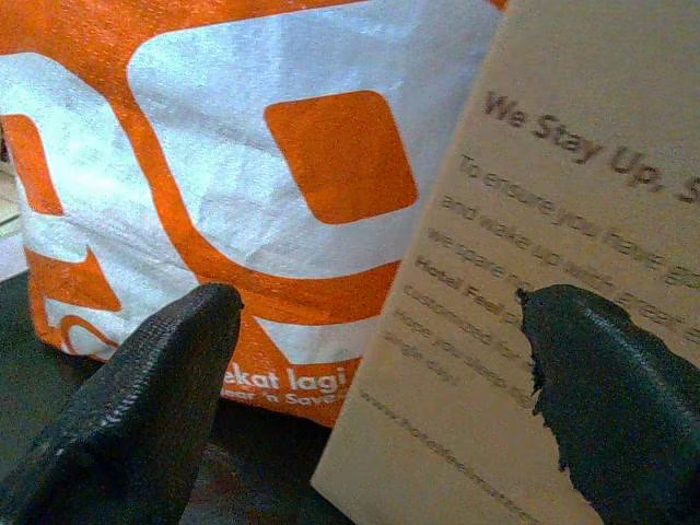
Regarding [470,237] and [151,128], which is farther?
[151,128]

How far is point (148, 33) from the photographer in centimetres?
18.1

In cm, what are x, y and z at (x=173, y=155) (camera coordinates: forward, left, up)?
(20.7, 8.4, 4.9)

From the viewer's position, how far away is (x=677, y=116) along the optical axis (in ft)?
0.370

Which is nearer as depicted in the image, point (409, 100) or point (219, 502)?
point (409, 100)

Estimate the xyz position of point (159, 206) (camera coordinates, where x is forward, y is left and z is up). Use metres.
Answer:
(0.224, 0.098, 0.027)

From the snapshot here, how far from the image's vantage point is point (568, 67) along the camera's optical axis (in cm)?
12.1

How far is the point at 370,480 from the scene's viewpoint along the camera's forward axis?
0.821 feet

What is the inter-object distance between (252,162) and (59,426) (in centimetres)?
15.2

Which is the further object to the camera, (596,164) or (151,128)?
(151,128)

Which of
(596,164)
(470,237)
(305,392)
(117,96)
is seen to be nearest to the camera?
(596,164)

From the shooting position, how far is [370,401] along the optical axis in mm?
222

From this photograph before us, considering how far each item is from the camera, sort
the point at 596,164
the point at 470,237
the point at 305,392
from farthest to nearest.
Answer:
the point at 305,392
the point at 470,237
the point at 596,164

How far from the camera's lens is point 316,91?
0.569 feet

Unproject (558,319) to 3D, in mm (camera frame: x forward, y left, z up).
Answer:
(89, -42, -12)

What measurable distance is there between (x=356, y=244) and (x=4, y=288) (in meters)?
0.330

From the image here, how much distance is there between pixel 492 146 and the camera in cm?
13.9

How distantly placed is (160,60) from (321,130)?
0.244 feet

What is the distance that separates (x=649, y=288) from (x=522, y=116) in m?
0.063

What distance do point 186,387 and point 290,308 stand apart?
16.7 cm

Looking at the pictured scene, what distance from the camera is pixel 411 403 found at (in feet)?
0.672

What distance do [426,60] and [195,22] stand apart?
0.299ft

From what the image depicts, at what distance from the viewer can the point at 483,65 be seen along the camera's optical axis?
13.2 cm
